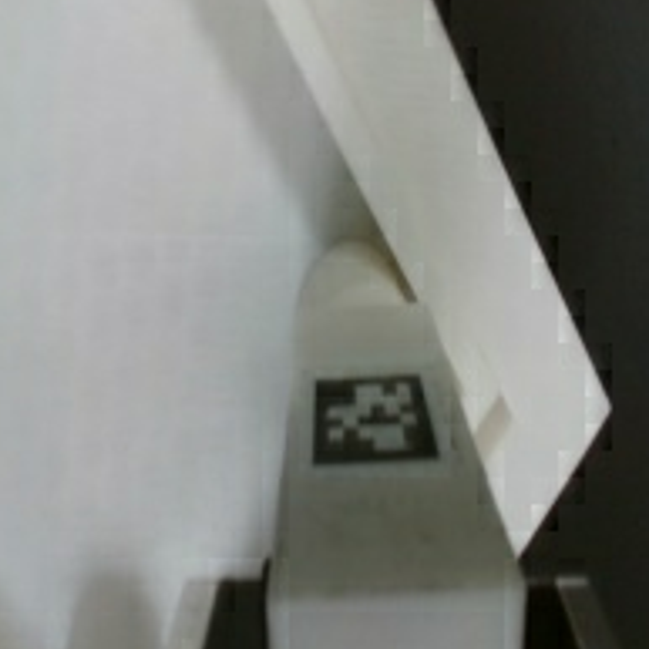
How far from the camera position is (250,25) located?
5.49 inches

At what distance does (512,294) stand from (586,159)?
46mm

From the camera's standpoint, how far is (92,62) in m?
0.14

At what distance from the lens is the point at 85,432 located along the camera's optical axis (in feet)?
0.51

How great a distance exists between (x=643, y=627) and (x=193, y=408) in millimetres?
164

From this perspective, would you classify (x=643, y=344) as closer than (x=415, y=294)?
No

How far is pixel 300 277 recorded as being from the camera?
15.3 centimetres

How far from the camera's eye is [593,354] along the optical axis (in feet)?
0.55

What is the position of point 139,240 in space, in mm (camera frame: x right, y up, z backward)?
(-50, 13, -148)

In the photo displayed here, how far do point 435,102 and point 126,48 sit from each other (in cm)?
7.9

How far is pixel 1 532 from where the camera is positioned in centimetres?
16.0

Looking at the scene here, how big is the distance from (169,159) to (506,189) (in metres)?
0.09

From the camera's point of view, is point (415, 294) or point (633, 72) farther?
point (633, 72)

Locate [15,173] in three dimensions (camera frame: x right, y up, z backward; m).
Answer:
(-0.080, 0.022, -0.142)

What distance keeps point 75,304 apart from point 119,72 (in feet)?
0.12

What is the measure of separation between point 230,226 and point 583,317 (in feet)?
0.36

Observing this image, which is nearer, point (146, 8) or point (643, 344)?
point (146, 8)

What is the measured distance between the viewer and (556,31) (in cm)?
14.7

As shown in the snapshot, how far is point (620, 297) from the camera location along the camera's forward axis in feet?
0.54

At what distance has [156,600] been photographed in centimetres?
16.8

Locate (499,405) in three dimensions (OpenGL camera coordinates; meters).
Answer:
(0.045, -0.012, -0.134)
